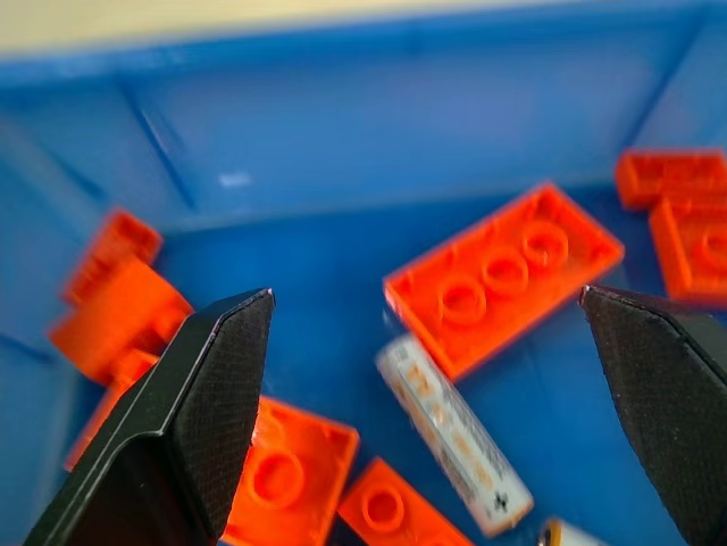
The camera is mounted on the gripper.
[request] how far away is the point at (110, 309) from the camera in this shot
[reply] 13.2 cm
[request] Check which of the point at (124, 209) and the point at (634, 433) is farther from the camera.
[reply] the point at (124, 209)
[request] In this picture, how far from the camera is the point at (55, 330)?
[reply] 13.0 cm
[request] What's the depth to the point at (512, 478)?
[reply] 10.9 cm
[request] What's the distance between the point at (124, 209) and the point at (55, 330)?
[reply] 4.3 cm
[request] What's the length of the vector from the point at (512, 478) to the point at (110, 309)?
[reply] 12.0 cm
